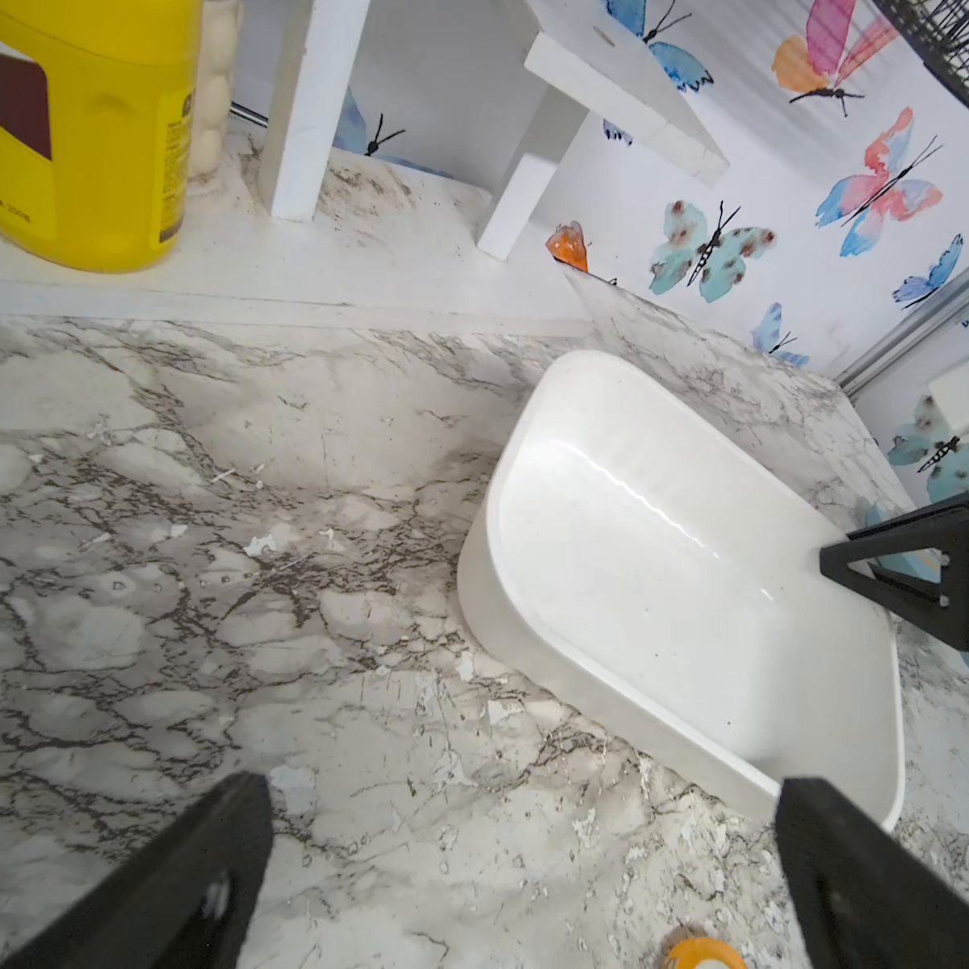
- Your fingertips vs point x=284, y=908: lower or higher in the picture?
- In the picture, the fingertips appear higher than point x=284, y=908.
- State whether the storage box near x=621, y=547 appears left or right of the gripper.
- From what I can see, right.
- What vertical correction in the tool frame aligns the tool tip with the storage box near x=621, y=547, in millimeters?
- You'd move 83 mm down.
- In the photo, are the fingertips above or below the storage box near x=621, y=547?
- In the photo, the fingertips are below the storage box near x=621, y=547.
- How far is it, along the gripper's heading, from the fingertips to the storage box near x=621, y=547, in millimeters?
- Roughly 211 mm ahead of the tips.
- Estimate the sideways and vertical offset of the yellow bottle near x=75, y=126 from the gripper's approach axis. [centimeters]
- It's 15.1 cm left and 10.9 cm up.
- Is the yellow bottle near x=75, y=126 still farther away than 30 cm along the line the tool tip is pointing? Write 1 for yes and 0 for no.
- 0
